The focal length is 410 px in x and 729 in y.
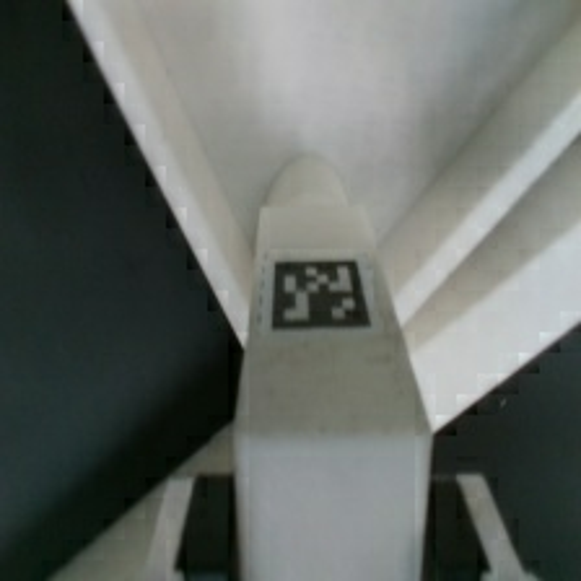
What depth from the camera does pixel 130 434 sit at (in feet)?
0.558

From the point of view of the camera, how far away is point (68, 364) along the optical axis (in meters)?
0.162

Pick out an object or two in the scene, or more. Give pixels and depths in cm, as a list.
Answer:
- leg (322, 390): 6.5 cm

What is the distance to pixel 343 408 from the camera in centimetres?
6.3

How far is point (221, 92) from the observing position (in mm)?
137

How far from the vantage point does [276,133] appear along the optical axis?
0.141m

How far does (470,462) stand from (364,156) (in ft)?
0.316

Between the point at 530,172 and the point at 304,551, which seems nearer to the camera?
the point at 304,551

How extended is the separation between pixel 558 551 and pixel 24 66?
25.2cm

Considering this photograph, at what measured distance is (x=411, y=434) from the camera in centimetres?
6.0

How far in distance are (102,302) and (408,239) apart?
0.373 ft

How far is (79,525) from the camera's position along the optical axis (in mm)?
179

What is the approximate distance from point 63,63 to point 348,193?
99mm

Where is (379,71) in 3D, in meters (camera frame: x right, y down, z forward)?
(0.029, -0.041, 0.138)

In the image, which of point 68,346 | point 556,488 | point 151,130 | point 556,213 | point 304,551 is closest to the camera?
point 304,551

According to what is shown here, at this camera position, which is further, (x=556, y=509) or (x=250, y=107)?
(x=556, y=509)

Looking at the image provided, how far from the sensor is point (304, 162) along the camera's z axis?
140mm

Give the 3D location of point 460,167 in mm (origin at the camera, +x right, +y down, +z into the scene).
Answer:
(57, -23, 141)
